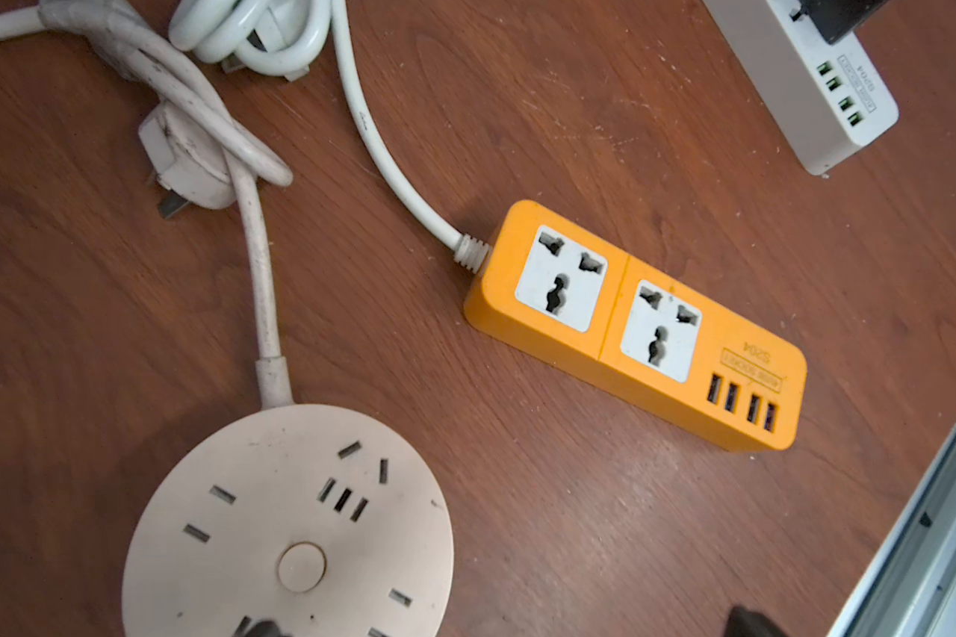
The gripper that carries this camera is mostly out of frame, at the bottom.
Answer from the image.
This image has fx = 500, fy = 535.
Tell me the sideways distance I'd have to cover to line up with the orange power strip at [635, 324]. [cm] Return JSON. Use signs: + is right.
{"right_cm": 5.1}
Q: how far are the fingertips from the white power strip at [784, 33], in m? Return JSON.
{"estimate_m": 0.309}
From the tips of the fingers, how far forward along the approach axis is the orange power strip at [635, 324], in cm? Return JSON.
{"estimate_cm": 13.0}
